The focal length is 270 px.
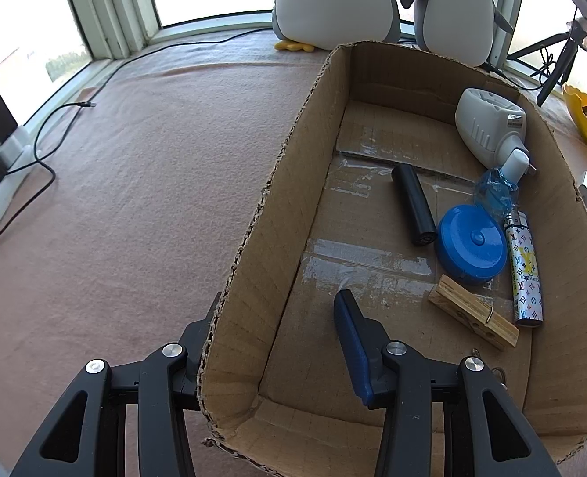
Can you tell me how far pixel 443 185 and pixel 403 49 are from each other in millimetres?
116

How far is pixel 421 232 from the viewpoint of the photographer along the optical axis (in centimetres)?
13.5

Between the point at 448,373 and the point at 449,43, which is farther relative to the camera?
the point at 449,43

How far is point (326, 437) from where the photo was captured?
0.094 m

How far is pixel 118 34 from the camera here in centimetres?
33.3

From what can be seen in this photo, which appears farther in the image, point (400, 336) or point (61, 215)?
point (61, 215)

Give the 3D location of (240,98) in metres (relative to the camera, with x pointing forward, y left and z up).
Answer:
(0.237, 0.052, 0.137)

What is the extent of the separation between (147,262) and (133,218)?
0.135ft

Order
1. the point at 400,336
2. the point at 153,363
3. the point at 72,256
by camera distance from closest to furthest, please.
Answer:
the point at 153,363, the point at 400,336, the point at 72,256

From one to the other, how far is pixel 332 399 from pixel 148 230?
0.495 ft

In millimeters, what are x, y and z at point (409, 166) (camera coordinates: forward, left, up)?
(158, -75, 45)

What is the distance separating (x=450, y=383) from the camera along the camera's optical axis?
6.4cm

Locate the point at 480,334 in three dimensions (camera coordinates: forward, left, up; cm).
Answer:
(11.2, -9.9, -5.2)

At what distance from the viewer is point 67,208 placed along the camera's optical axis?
181mm

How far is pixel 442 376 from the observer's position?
67 mm

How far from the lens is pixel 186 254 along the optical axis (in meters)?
0.154

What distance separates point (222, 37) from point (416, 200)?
0.437m

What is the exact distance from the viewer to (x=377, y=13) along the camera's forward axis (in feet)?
0.799

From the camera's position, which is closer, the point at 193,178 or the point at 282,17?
the point at 193,178

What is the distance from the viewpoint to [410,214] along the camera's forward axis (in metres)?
0.144

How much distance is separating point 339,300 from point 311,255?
0.122 ft

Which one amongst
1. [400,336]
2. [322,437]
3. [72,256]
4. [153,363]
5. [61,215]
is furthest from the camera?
[61,215]

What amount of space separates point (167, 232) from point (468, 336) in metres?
0.189
